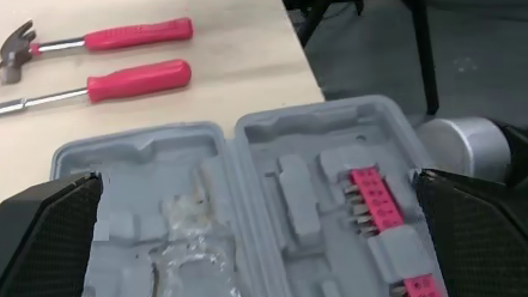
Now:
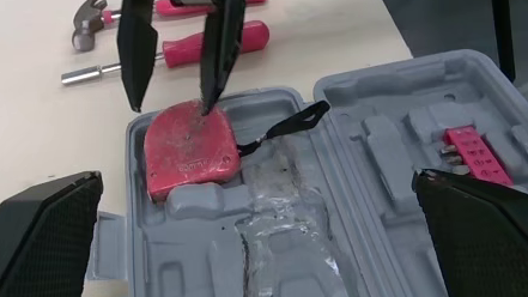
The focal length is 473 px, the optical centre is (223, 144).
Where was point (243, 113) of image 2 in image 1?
[166, 145]
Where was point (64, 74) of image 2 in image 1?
out of view
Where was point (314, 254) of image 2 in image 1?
[220, 284]
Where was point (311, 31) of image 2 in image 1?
[232, 70]
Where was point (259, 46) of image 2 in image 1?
[181, 83]
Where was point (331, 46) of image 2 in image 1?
[248, 84]
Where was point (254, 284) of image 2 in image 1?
out of view
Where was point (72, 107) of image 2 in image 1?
out of view
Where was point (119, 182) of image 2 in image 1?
hidden
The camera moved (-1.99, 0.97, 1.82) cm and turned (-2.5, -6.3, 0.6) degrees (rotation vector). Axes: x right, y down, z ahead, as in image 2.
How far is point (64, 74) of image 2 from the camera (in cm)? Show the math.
Match in image 1: out of view, so can't triangulate
Estimated depth ≈ 38.5 cm
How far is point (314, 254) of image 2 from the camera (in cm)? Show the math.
Match in image 1: (220, 284)
Lens distortion: small
Corrected for the turn = (220, 284) rotated by (2.5, 6.3, -0.6) degrees = (273, 262)
Disparity in x = 273 - 314 = -41 px
Pixels from centre = 273 - 223 = 50 px
Depth = (focal length · move right - pixels from centre · move ahead) / disparity = (473 · (-1.99) - 50 · 1.82) / (-41) = (-941.27 - 91) / (-41) = -1032.27 / (-41) = 25.2 cm
